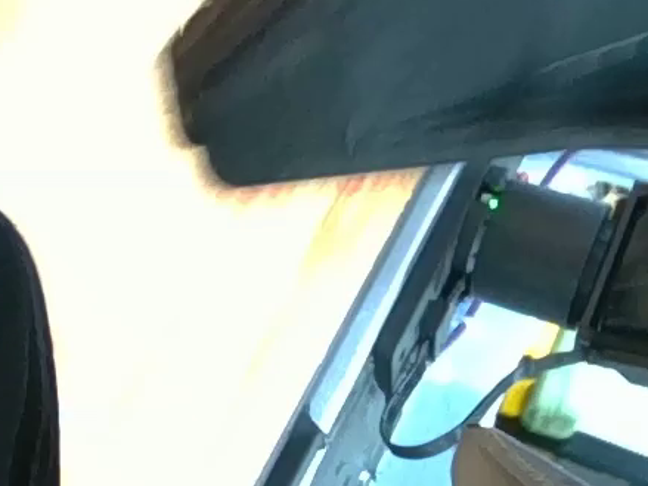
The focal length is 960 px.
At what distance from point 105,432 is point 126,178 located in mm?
62

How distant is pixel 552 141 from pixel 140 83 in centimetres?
12.2

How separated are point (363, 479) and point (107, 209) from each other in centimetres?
30.3

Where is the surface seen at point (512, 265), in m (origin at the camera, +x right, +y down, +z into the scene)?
(0.087, 0.011, 0.467)

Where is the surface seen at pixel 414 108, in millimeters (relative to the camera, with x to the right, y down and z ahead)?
(6, -9, 66)

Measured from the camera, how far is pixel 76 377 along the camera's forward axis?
0.191m

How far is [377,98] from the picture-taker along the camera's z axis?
64 mm

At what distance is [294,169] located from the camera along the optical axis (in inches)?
2.64

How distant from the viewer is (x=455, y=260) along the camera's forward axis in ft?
1.529

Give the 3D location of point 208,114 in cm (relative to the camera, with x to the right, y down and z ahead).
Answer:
(-0.8, -0.8, 6.3)

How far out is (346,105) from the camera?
6.4 cm

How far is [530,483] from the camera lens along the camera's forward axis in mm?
117

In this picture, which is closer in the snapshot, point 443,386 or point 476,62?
point 476,62

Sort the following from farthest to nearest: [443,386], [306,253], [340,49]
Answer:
[443,386] → [306,253] → [340,49]

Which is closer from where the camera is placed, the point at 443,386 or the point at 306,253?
the point at 306,253

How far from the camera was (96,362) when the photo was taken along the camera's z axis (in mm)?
198

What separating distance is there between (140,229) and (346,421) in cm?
23.6

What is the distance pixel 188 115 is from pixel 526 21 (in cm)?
2.2

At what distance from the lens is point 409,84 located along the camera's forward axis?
0.210ft

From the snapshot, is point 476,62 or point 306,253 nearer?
point 476,62

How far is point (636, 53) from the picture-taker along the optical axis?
0.067 meters

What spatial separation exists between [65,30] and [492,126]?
10.4 cm

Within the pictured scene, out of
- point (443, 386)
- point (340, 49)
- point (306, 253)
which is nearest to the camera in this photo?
point (340, 49)
